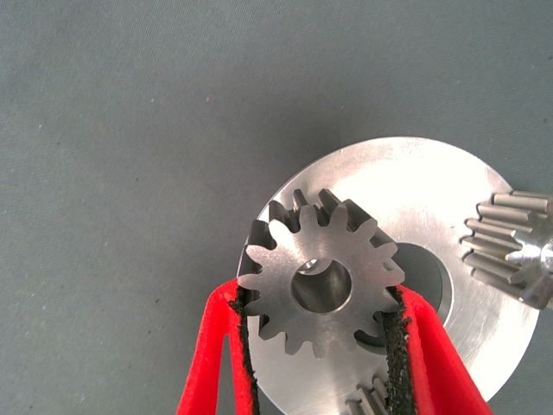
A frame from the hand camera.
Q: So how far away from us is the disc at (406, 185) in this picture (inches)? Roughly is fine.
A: 5 inches.
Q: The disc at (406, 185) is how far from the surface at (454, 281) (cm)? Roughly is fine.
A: 5 centimetres.
